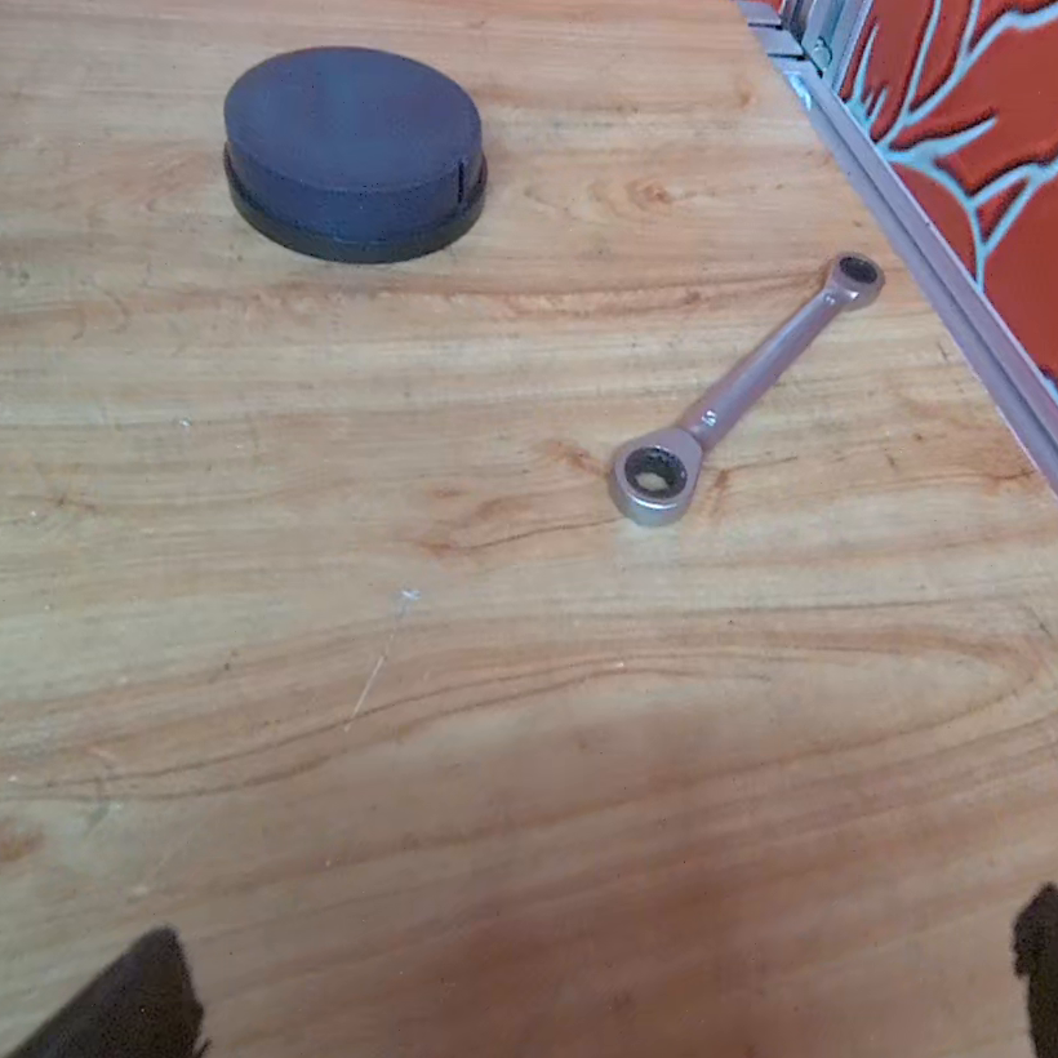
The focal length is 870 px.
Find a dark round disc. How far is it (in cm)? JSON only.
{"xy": [356, 167], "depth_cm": 26.2}
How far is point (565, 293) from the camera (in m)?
0.279
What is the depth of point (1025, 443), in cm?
28.8
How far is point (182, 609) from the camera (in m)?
0.189
